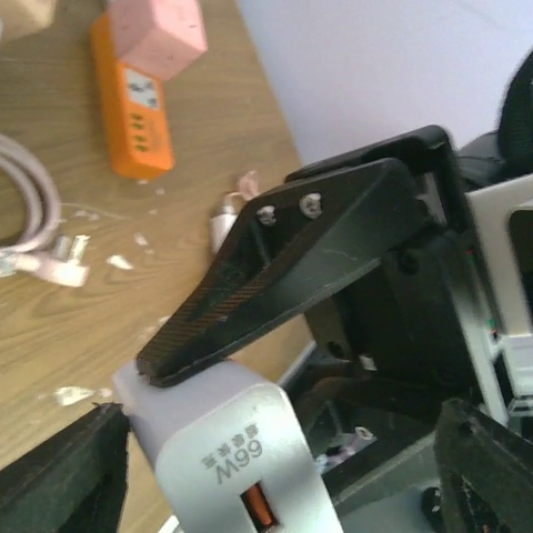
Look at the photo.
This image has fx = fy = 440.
If this were one lens of a stereo pair, which would show the smaller disparity between left and right images: the pink socket block at column 158, row 33 or the grey charger plug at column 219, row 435?
the pink socket block
If you crop this photo a little at a time from the top edge, which of the pink socket block at column 158, row 33 or the grey charger plug gets cut off first?
the pink socket block
